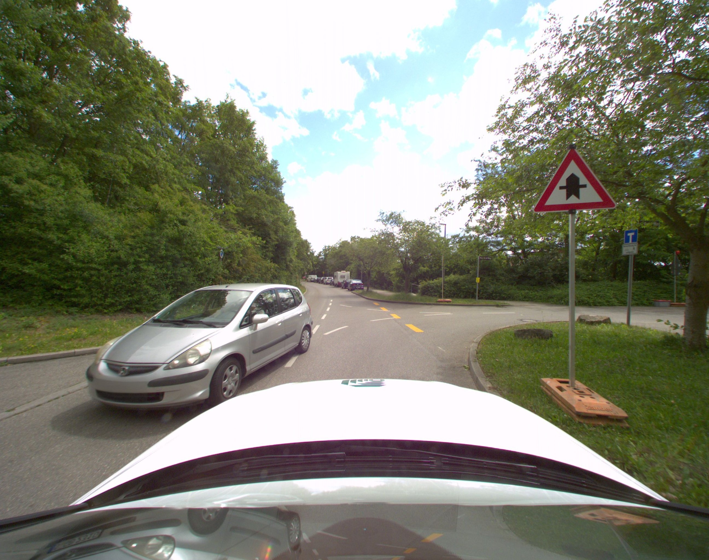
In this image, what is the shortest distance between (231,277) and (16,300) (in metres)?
6.84

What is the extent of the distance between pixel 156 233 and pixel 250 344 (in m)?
6.78

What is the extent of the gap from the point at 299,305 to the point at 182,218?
20.5 feet

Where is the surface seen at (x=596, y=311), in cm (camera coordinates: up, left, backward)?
(-155, -1135, -1268)

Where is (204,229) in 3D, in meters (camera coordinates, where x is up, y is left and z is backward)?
(1.69, 5.47, -9.34)

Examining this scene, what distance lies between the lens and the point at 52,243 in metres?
6.65

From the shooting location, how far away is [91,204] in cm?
738

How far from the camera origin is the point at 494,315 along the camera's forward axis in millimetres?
11600

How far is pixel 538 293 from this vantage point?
17.0 meters

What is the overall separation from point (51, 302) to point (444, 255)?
19471mm

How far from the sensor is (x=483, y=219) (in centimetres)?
575

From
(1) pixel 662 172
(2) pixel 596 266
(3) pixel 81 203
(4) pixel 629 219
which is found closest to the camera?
(1) pixel 662 172

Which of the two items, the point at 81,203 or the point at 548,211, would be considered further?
the point at 81,203

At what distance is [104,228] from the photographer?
25.8 ft

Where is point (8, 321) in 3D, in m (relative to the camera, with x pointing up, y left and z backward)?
(-0.93, 7.67, -5.79)

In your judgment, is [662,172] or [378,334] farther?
[378,334]

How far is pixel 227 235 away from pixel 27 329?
22.6ft

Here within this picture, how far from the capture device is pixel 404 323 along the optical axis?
31.5ft

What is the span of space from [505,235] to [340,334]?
575 cm

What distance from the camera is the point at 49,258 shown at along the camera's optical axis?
22.2ft

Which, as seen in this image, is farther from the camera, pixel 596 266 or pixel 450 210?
pixel 596 266

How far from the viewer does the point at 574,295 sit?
1542cm

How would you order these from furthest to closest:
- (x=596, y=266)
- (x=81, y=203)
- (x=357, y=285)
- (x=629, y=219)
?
(x=357, y=285) → (x=596, y=266) → (x=629, y=219) → (x=81, y=203)
